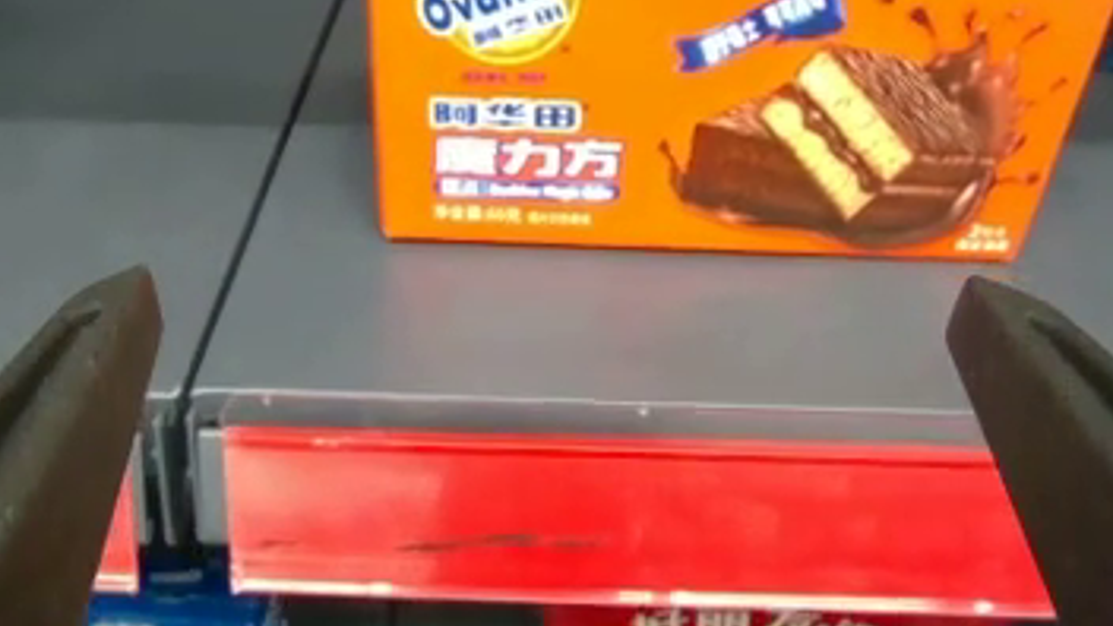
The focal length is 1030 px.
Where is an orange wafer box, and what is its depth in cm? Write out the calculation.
Location: (750, 39)
Opposite edges: (370, 26), (1096, 50)
Size in pixels = sqrt((1096 - 370)^2 + (50 - 26)^2) = 726 px
True size ≈ 18.1 cm
Depth = focal length * true size / size in pixels = 1030 * 18.1 / 726 = 25.7 cm
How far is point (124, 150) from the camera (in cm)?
33.8
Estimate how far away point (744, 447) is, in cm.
24.1
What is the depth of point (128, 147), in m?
0.340
